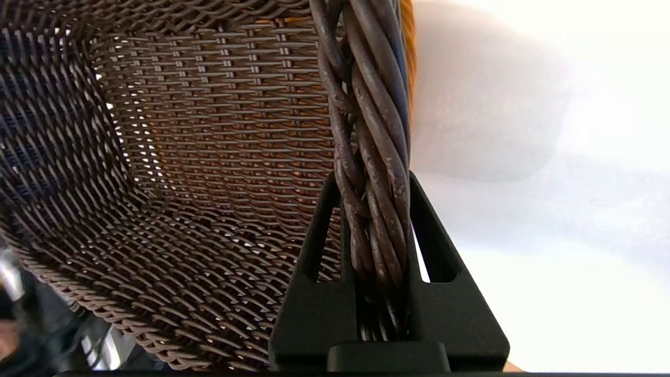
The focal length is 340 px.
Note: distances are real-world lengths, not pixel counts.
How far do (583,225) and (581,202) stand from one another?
21 mm

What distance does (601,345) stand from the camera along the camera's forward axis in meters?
0.30

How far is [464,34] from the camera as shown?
281 mm

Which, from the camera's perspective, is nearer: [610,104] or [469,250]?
[610,104]

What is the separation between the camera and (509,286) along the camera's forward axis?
1.094 feet

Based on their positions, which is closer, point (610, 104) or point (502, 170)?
point (610, 104)

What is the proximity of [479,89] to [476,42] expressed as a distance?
1.50 inches

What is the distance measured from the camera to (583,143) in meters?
0.26

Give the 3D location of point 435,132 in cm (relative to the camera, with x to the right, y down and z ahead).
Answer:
(9.5, -5.5, 32.1)

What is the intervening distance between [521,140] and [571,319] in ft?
0.58

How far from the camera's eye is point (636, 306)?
280mm

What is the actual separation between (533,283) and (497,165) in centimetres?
12.0

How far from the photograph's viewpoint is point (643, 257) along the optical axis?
0.27 meters

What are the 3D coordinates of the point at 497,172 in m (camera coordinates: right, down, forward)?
(0.145, -0.017, 0.304)

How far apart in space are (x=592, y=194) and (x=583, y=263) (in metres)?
0.06

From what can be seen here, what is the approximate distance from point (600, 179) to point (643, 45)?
0.317 feet

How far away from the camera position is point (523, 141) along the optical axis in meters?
0.28

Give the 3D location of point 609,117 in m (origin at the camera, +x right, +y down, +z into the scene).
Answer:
(0.203, -0.055, 0.249)

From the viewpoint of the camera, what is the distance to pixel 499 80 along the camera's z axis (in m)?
0.28

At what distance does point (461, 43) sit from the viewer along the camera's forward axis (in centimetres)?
28.4
